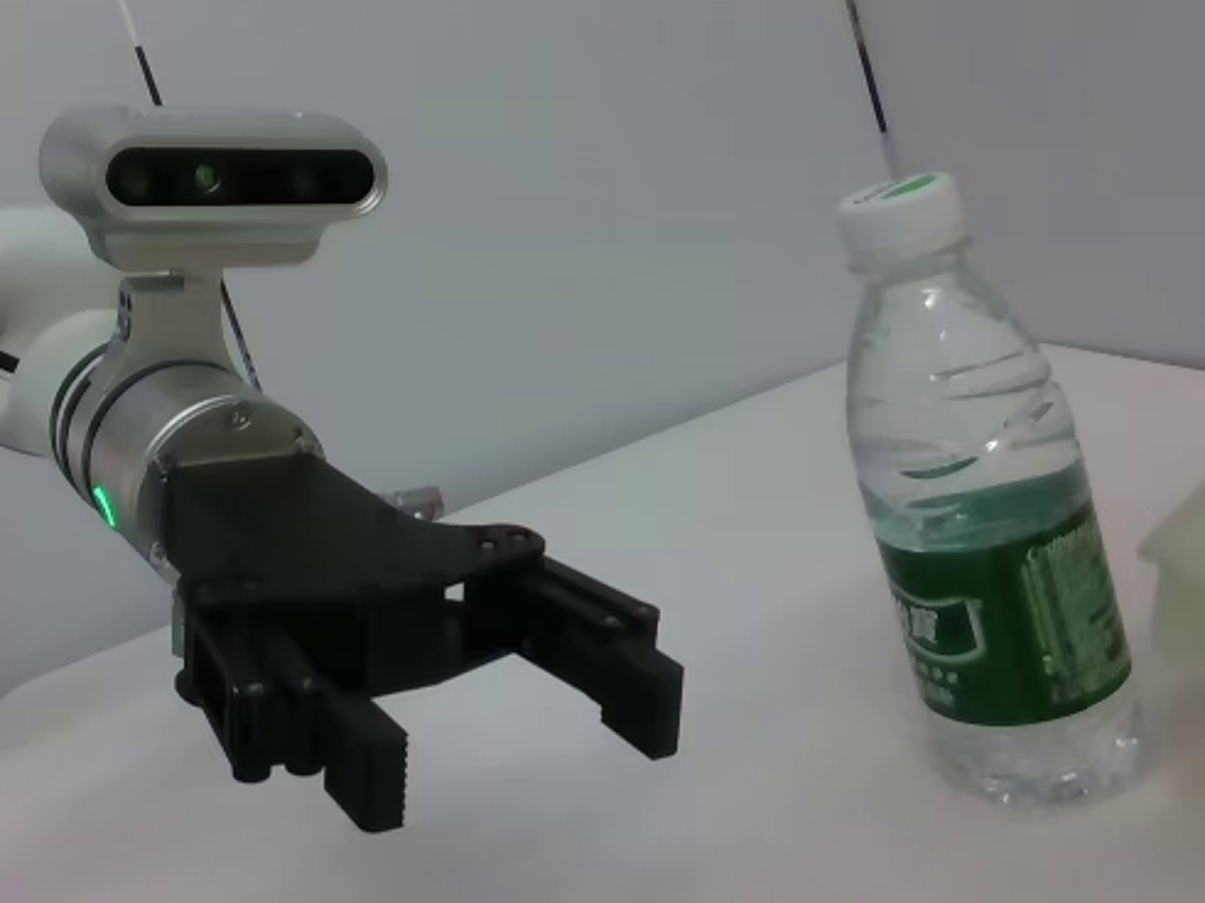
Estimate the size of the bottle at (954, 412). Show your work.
Actual span ≈ 18.3 cm
Edges: (891, 183), (1062, 800)
Span in pixels = √((1062 - 891)² + (800 - 183)²) = 640 px
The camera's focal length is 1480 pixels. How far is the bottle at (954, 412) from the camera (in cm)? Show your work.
Depth = focal length × actual span / span in pixels = 1480 × 18.3 / 640 = 42.3 cm
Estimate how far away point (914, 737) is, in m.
0.490
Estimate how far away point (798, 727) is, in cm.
51.8
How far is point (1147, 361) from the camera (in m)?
0.768
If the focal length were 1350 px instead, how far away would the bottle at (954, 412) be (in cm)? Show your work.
Depth = focal length × actual span / span in pixels = 1350 × 18.3 / 640 = 38.6 cm
